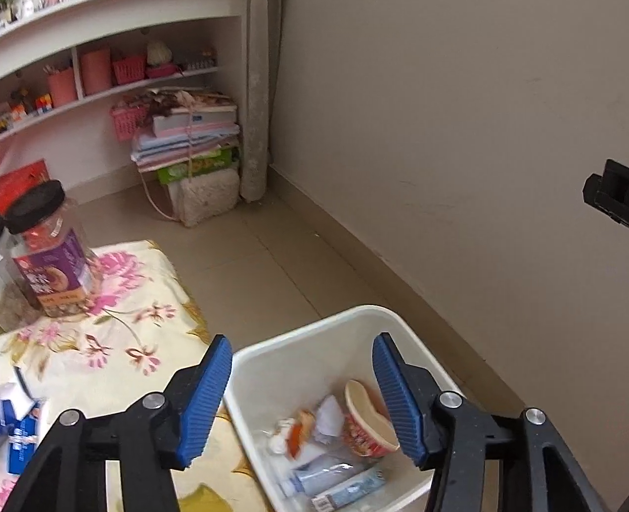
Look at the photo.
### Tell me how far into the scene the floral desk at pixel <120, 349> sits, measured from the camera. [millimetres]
~294 mm

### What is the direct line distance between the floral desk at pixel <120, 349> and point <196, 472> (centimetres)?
~17.2 cm

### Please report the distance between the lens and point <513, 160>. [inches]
~14.7 in

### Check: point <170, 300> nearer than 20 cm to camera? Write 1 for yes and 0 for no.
0

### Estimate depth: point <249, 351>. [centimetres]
~31.3 cm

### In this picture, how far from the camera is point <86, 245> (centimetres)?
~33.6 cm

